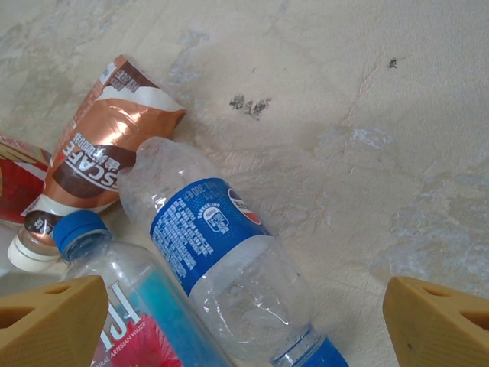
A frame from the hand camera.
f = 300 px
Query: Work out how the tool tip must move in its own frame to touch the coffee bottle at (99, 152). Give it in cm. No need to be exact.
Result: 9 centimetres left, 1 centimetre up and 10 centimetres forward, gripper frame.
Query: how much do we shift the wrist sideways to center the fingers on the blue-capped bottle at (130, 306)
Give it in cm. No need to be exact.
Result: Just about 6 centimetres left.
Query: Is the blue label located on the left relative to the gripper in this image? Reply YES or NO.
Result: YES
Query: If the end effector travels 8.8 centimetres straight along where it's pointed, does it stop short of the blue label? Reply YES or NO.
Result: NO
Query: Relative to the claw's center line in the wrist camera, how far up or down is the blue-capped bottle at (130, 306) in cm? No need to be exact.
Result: Shift 5 centimetres down to line up.
